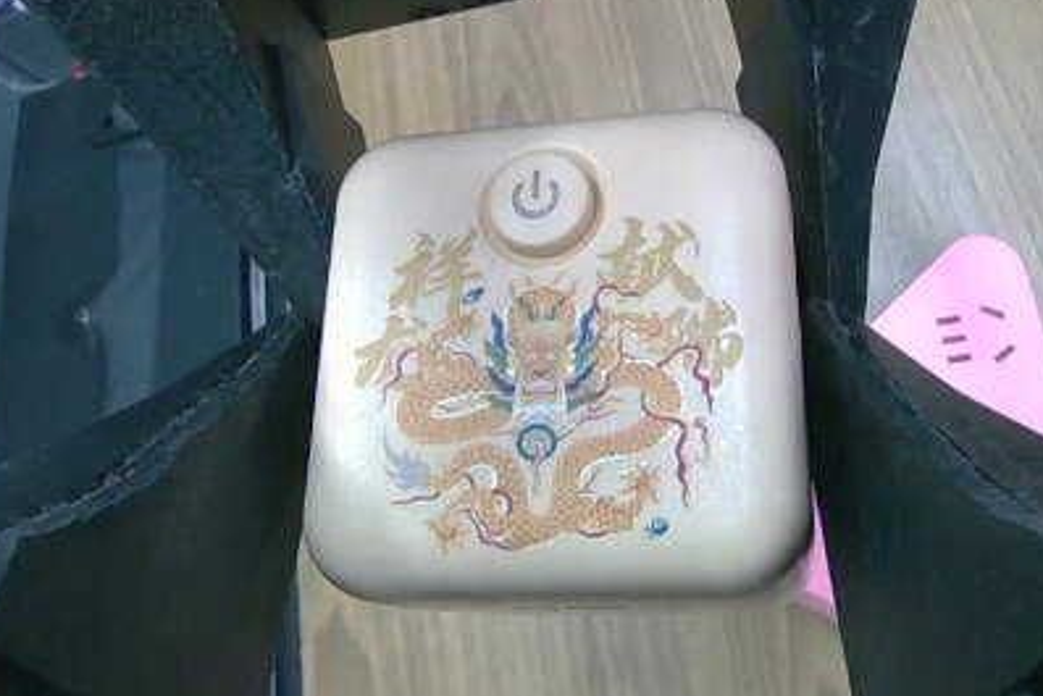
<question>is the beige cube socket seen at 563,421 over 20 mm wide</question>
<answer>Yes</answer>
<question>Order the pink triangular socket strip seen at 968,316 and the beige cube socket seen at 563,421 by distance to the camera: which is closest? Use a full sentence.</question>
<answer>Depth-wise, of the pink triangular socket strip seen at 968,316 and the beige cube socket seen at 563,421, the nearer is the beige cube socket.</answer>
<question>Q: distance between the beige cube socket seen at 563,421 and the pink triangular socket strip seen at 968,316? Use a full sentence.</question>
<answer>The estimated distance from the pink triangular socket strip seen at 968,316 to the beige cube socket seen at 563,421 is 10 in.</answer>
